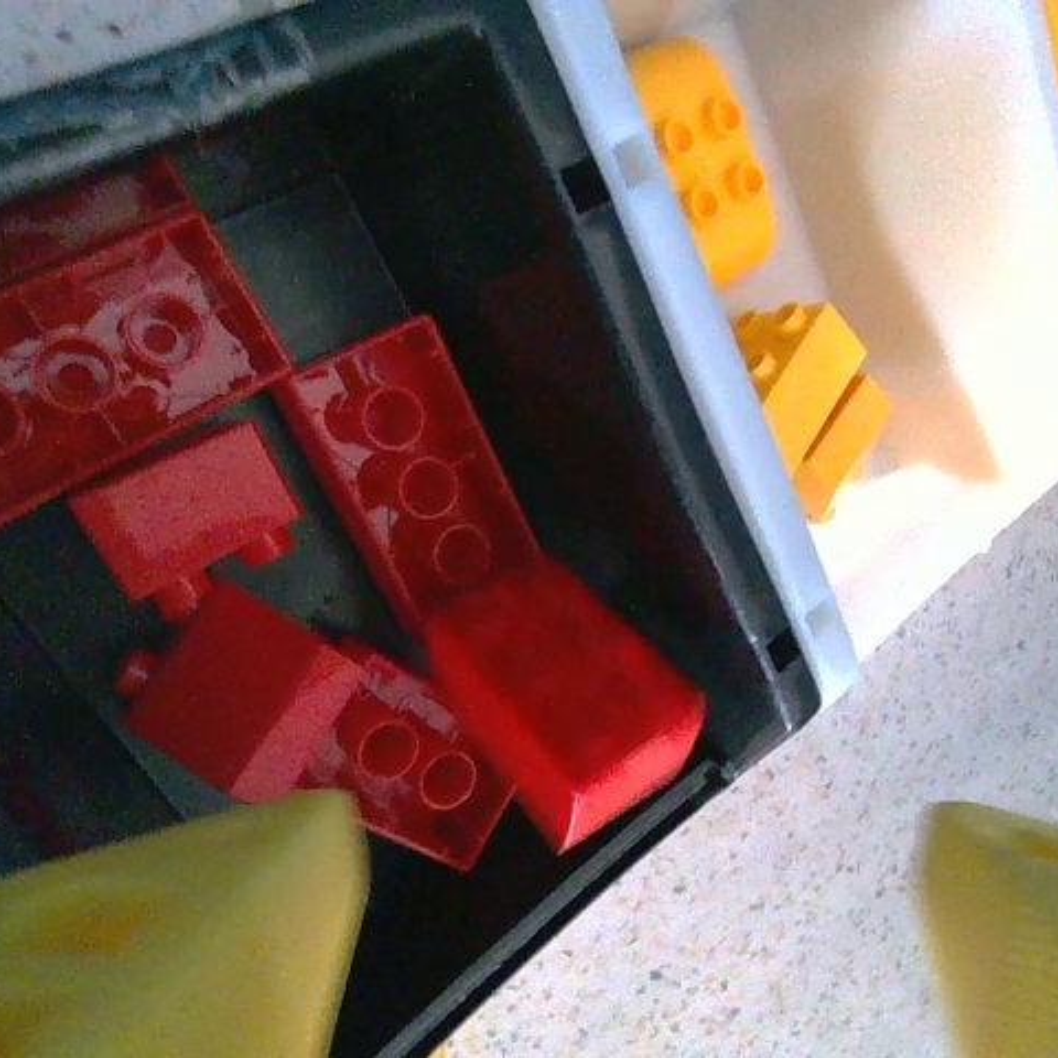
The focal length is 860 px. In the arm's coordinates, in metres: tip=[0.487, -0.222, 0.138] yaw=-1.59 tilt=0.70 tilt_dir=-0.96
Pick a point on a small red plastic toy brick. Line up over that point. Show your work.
Small red plastic toy brick: at (576, 710)
Where the gripper would land: (372, 664)
Error right in the image ≈ 0.028 m
Error up in the image ≈ -0.005 m
Image right, in the arm's axes = (cos(yaw), sin(yaw)) = (cos(-1.59), sin(-1.59)) = (-0.019, -1.000)
Image up, in the arm's axes = (-sin(yaw), cos(yaw)) = (1.000, -0.019)
Move = error right * image right + error up * image up = 0.028 * (-0.019, -1.000) + (-0.005) * (1.000, -0.019) = (-0.006, -0.028) m
Target = tip + move = (0.487, -0.222) + (-0.006, -0.028) = (0.481, -0.250) m
Distance to move = sqrt((-0.006)^2 + (-0.028)^2) = 0.029 m
Lined up to begin with (within 0.02 m)? 0.029 >= 0.02, so no
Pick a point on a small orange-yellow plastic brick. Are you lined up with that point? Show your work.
Small orange-yellow plastic brick: at (679, 78)
Where the gripper would land: (372, 664)
Error right in the image ≈ 0.075 m
Error up in the image ≈ 0.131 m
Image right, in the arm's axes = (cos(yaw), sin(yaw)) = (cos(-1.59), sin(-1.59)) = (-0.019, -1.000)
Image up, in the arm's axes = (-sin(yaw), cos(yaw)) = (1.000, -0.019)
Move = error right * image right + error up * image up = 0.075 * (-0.019, -1.000) + 0.131 * (1.000, -0.019) = (0.130, -0.077) m
Target = tip + move = (0.487, -0.222) + (0.130, -0.077) = (0.617, -0.299) m
Distance to move = sqrt(0.130^2 + (-0.077)^2) = 0.151 m
Lined up (within 0.02 m)? 0.151 >= 0.02, so no
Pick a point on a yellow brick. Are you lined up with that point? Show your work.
Yellow brick: at (803, 351)
Where the gripper would land: (372, 664)
Error right in the image ≈ 0.107 m
Error up in the image ≈ 0.068 m
Image right, in the arm's axes = (cos(yaw), sin(yaw)) = (cos(-1.59), sin(-1.59)) = (-0.019, -1.000)
Image up, in the arm's axes = (-sin(yaw), cos(yaw)) = (1.000, -0.019)
Move = error right * image right + error up * image up = 0.107 * (-0.019, -1.000) + 0.068 * (1.000, -0.019) = (0.066, -0.108) m
Target = tip + move = (0.487, -0.222) + (0.066, -0.108) = (0.553, -0.330) m
Distance to move = sqrt(0.066^2 + (-0.108)^2) = 0.127 m
Lined up (within 0.02 m)? 0.127 >= 0.02, so no
